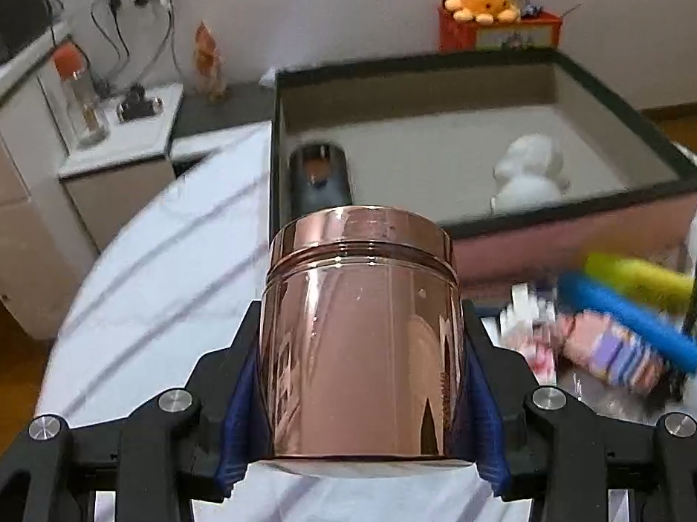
Looking from the camera, where would a wedge on the dark cylinder near (321,173) stop it from drifting sideways into the pink packet near (614,353), right or left? right
If the two objects were slid sideways until they lined up along the camera's line of sight, which would block the other from view, the pink packet near (614,353) or the dark cylinder near (321,173)? the pink packet
For a person facing the camera, which one is on their right, the dark cylinder near (321,173) or the pink packet near (614,353)? the dark cylinder
